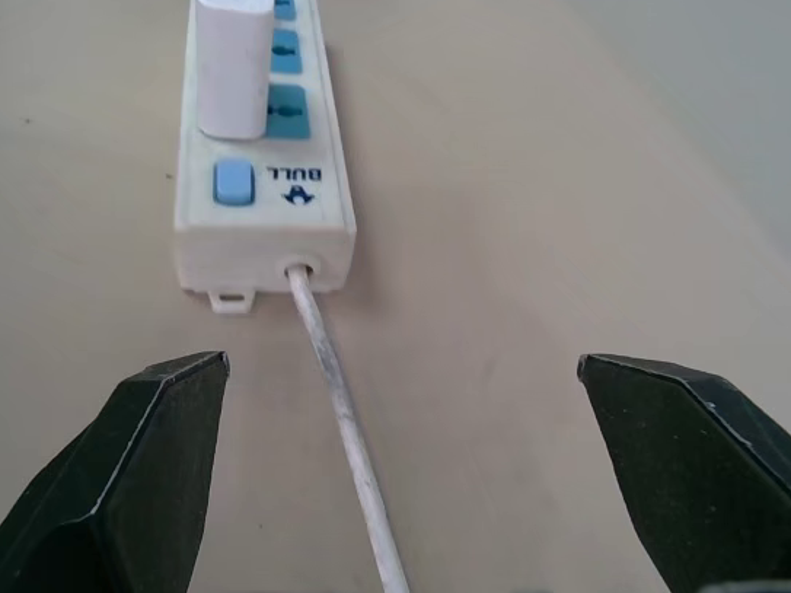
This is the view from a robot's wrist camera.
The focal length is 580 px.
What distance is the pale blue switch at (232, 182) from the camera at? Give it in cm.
It's 16.8 centimeters away.
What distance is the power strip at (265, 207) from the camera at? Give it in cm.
It's 16.9 centimeters away.
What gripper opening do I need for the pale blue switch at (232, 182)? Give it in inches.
It measures about 0.5 inches.
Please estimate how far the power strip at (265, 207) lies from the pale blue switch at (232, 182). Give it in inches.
Somewhere around 0.5 inches.
